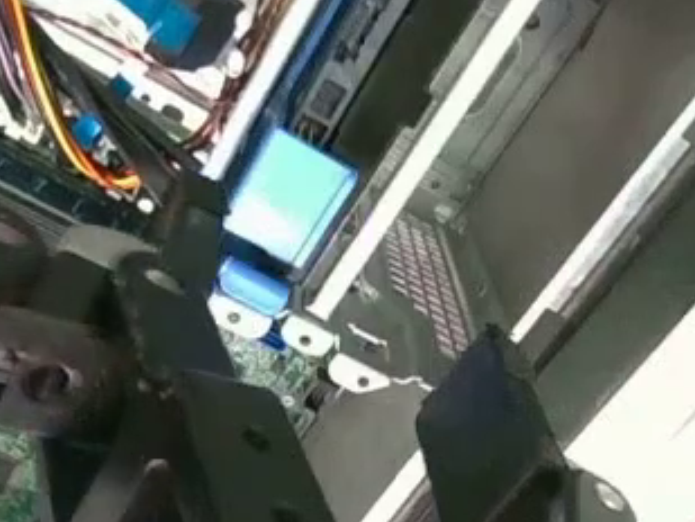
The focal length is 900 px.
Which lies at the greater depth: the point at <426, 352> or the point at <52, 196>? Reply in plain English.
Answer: The point at <52, 196>, by depth.
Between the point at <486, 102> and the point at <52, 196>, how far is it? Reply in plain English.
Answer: approx 0.167m
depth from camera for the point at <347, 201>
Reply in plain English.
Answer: Depth: 0.205m.
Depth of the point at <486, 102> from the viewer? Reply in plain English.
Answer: I'd estimate 0.352m.
